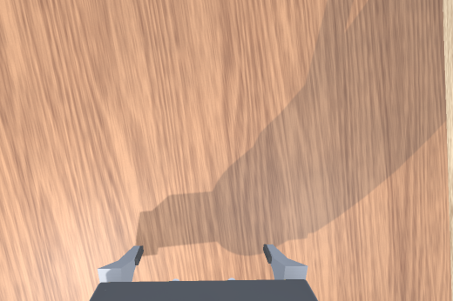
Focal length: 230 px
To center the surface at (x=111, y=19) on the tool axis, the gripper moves 2.6 inches to the left and 6.7 inches up.
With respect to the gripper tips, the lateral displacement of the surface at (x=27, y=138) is 5.1 inches to the left.
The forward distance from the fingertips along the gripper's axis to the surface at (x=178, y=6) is 1.9 inches.
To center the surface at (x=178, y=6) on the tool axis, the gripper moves 0.7 inches to the left and 7.1 inches up.
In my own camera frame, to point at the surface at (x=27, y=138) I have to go up.
